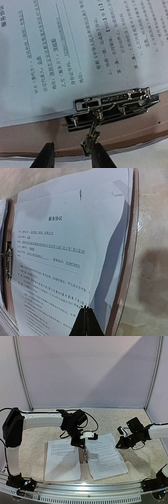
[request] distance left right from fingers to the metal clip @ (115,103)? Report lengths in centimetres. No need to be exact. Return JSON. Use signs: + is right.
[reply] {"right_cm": 4}
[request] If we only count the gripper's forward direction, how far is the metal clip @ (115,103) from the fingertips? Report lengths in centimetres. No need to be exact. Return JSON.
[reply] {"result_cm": 5}
